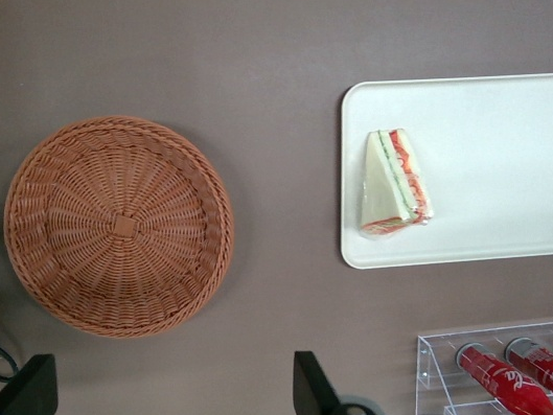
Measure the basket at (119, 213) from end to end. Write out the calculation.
Real size ≈ 28.9 cm
Edges: (5, 226), (233, 226)
Size in the image = 233 - 5 = 228 px
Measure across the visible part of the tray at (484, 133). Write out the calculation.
Real size ≈ 26.6 cm
Edges: (446, 79), (455, 260)
Size in the image = √((455 - 446)² + (260 - 79)²) = 181 px
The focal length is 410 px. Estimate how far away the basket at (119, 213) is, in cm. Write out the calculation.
Distance = focal length × real size / size in the image = 410 × 28.9 / 228 = 52.0 cm
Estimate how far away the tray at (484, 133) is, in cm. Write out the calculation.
Distance = focal length × real size / size in the image = 410 × 26.6 / 181 = 60.3 cm
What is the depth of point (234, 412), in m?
0.65
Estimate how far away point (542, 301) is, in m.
0.65
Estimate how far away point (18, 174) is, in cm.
49.9
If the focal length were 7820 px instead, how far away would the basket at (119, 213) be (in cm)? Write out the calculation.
Distance = focal length × real size / size in the image = 7820 × 28.9 / 228 = 991.2 cm
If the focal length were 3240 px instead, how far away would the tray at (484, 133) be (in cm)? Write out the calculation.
Distance = focal length × real size / size in the image = 3240 × 26.6 / 181 = 476.2 cm
